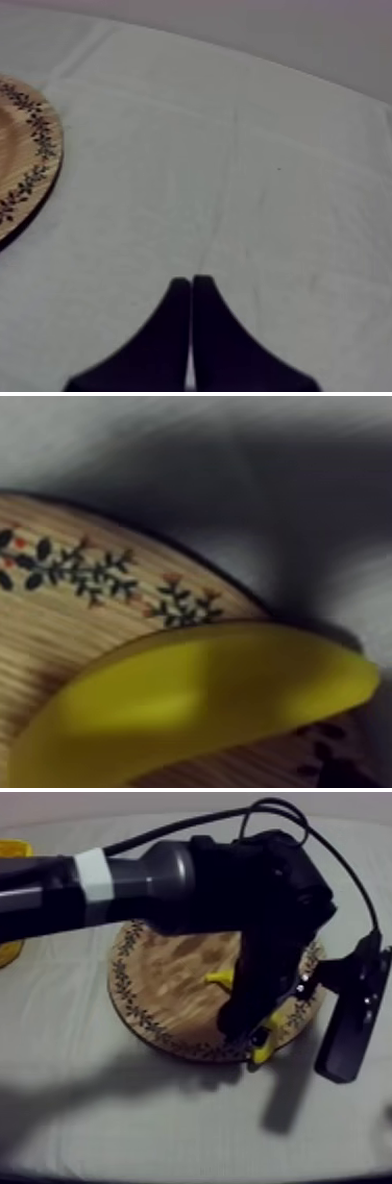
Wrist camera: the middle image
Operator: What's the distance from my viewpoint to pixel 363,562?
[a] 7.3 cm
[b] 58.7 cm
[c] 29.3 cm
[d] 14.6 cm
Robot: [d] 14.6 cm
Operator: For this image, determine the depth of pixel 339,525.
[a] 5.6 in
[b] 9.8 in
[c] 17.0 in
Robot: [a] 5.6 in
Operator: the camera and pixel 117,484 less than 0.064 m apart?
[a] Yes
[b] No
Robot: [b] No
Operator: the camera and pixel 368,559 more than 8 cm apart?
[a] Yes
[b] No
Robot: [a] Yes
